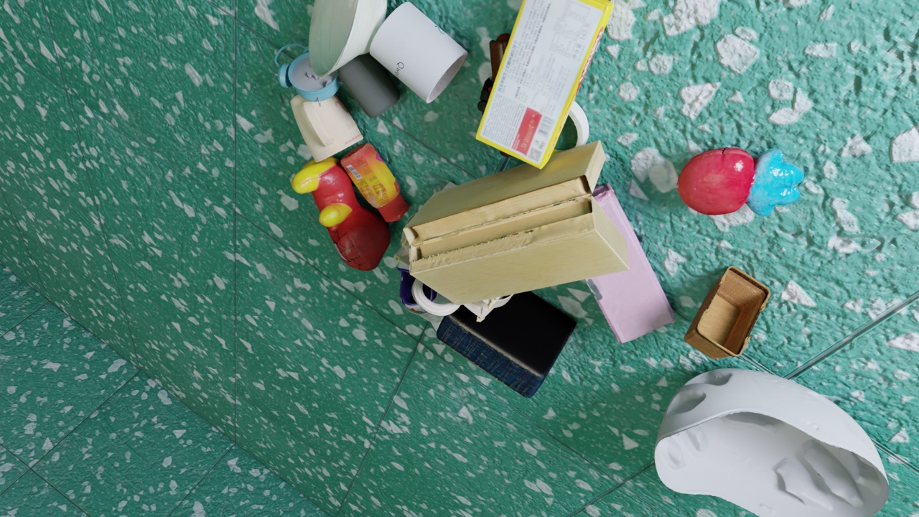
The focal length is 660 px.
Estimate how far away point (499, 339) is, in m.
1.04
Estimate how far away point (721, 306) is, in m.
0.82
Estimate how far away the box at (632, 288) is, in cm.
93.6
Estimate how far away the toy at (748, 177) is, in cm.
74.8
